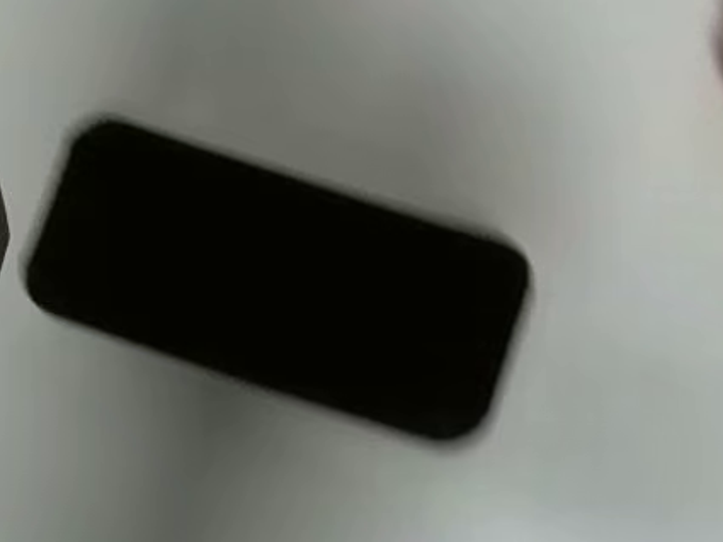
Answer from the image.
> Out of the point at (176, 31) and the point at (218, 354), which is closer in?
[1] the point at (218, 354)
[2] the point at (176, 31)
1
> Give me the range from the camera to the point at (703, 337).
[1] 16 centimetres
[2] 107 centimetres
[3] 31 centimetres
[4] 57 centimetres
3
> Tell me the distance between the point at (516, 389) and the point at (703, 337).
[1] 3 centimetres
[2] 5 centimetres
2
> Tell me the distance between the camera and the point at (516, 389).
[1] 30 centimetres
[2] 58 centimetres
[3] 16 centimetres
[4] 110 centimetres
1
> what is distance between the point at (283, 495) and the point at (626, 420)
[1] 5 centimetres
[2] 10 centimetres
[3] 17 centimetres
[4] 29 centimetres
2
